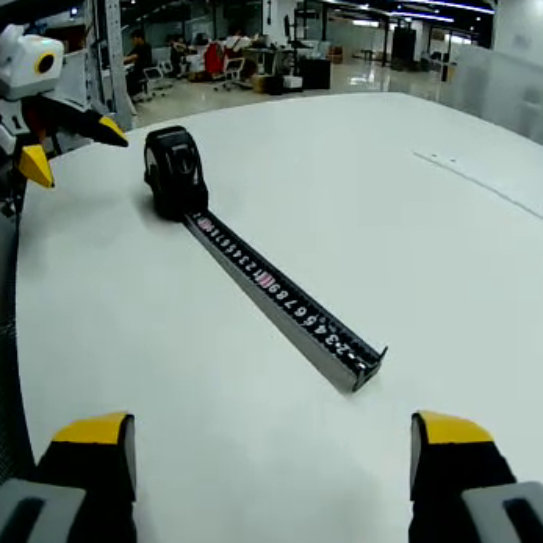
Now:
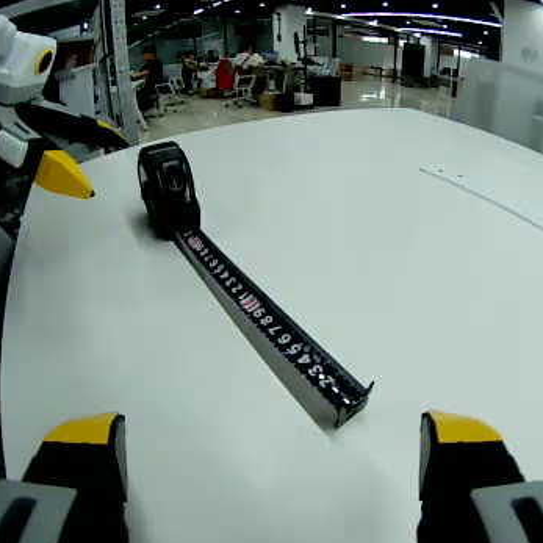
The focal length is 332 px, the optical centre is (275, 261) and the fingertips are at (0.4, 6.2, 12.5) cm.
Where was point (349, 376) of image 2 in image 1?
[363, 343]
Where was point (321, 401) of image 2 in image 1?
[339, 367]
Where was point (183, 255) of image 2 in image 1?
[194, 236]
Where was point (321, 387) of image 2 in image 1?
[338, 354]
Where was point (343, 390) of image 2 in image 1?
[359, 355]
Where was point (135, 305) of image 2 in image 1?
[150, 286]
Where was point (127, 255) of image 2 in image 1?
[136, 238]
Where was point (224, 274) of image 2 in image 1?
[237, 253]
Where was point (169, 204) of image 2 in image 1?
[178, 186]
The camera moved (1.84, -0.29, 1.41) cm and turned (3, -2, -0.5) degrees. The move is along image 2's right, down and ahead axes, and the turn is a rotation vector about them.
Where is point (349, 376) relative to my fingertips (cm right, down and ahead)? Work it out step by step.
Same point in image 1: (363, 343)
Lens distortion: small
Corrected for the turn = (363, 343) rotated by (-3, 2, 0.5) degrees = (376, 363)
Shift in x = 376 - 349 = 27 px
Pixels from centre = 376 - 275 = 101 px
Depth = (focal length · move right - pixels from centre · move ahead) / shift = (332 · 1.84 - 101 · 1.41) / 27 = (610.88 - 142.41) / 27 = 468.47 / 27 = 17.4 cm
Right of the camera ≈ 4.1 cm
Down from the camera ≈ 6.4 cm
Offset = (right, down, depth) - fingertips = (4.1, 6.4, 17.4) - (0.4, 6.2, 12.5) = (3.7, 0.2, 4.9) cm
Would closing now pinch that exact spot? no
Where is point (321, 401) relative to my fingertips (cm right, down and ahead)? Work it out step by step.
Same point in image 1: (339, 367)
Lens distortion: small
Corrected for the turn = (339, 367) rotated by (-3, 2, 0.5) degrees = (351, 388)
Shift in x = 351 - 321 = 30 px
Pixels from centre = 351 - 275 = 76 px
Depth = (focal length · move right - pixels from centre · move ahead) / shift = (332 · 1.84 - 76 · 1.41) / 30 = (610.88 - 107.16) / 30 = 503.72 / 30 = 16.8 cm
Right of the camera ≈ 2.5 cm
Down from the camera ≈ 7.6 cm
Offset = (right, down, depth) - fingertips = (2.5, 7.6, 16.8) - (0.4, 6.2, 12.5) = (2.1, 1.4, 4.3) cm
Would closing now pinch that exact spot? no
